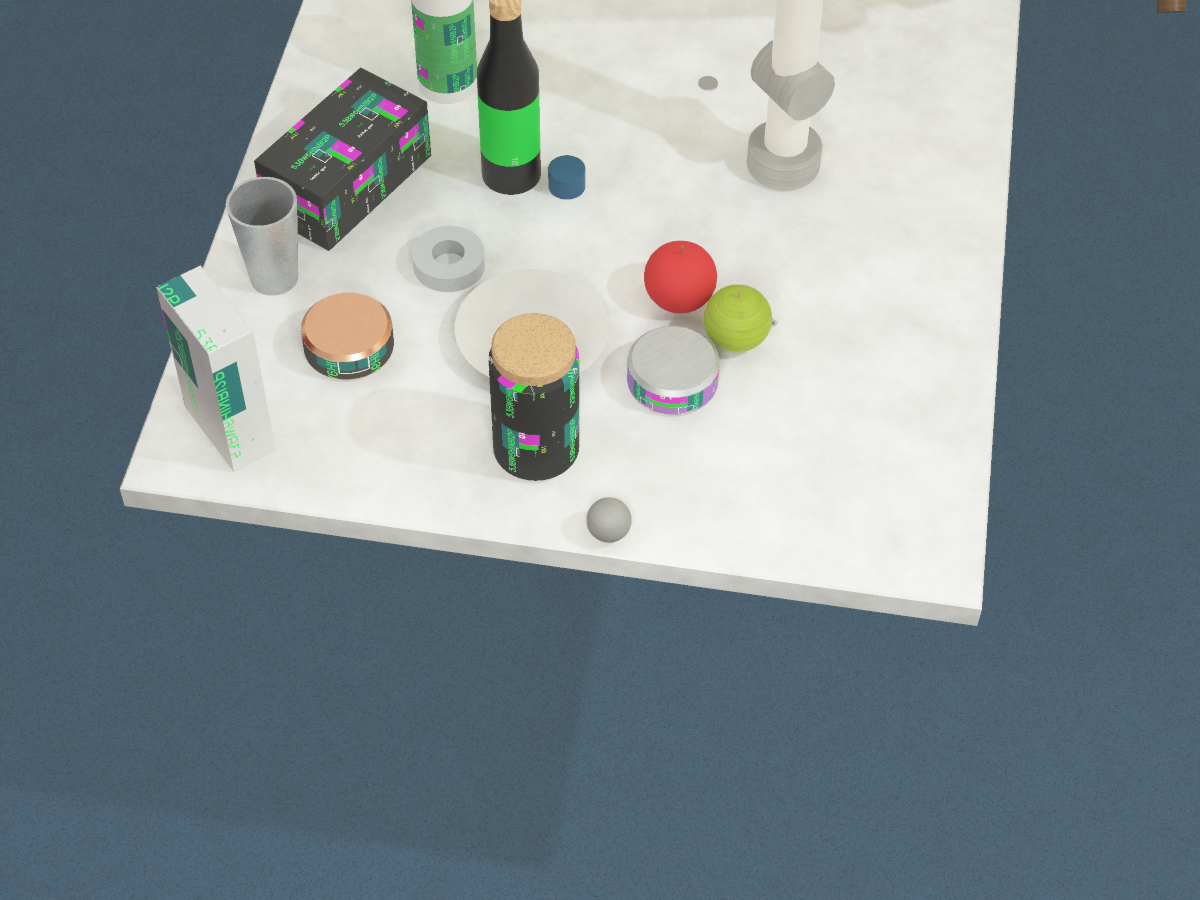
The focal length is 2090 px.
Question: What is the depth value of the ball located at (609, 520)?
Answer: 181 cm.

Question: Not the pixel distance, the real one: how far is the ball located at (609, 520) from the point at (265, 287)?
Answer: 44 cm.

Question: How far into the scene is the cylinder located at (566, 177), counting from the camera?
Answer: 208 cm.

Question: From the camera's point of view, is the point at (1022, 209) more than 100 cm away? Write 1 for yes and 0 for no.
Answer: 1

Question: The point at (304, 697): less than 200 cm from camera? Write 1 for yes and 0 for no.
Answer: 0

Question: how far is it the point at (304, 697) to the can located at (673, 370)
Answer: 80 cm.

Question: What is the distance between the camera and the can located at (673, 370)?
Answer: 192 cm.

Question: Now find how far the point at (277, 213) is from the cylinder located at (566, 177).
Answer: 29 cm.

